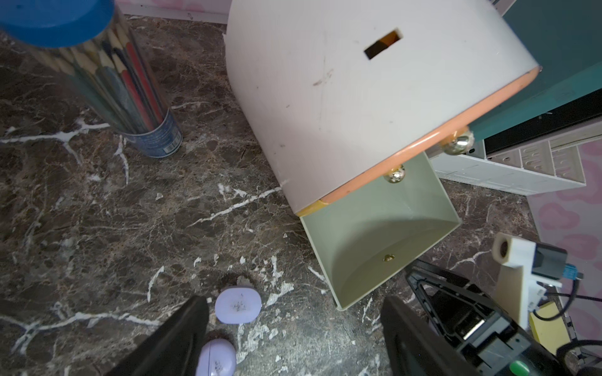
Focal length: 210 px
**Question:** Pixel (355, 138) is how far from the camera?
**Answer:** about 13.4 cm

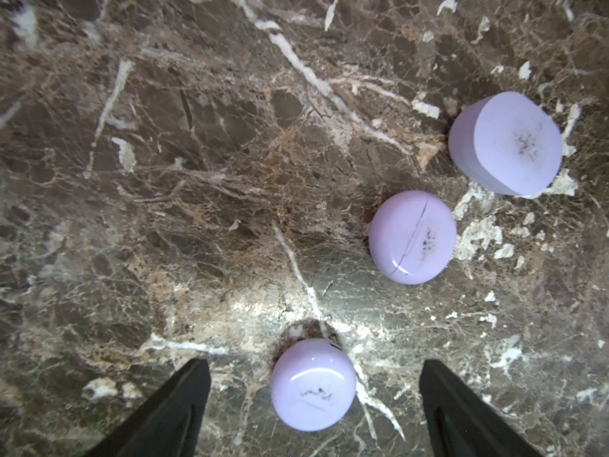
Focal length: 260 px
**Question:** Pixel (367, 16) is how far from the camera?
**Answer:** about 13.2 cm

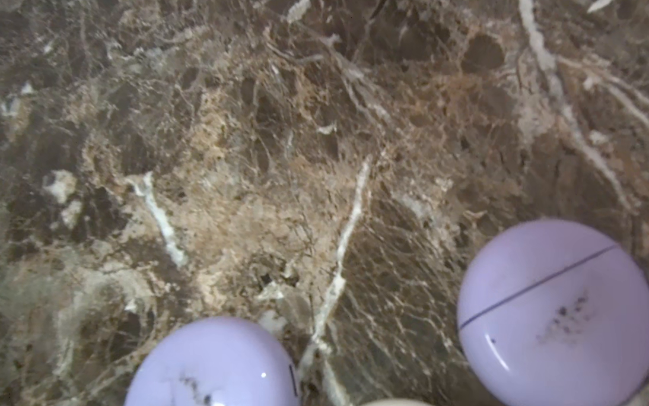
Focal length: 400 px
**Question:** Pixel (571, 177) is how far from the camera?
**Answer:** about 12.0 cm

